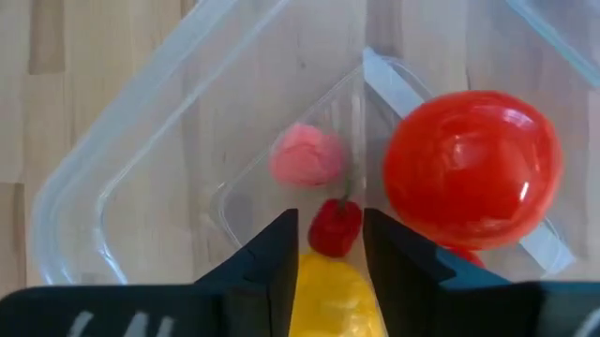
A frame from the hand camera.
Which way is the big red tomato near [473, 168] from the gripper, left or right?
right

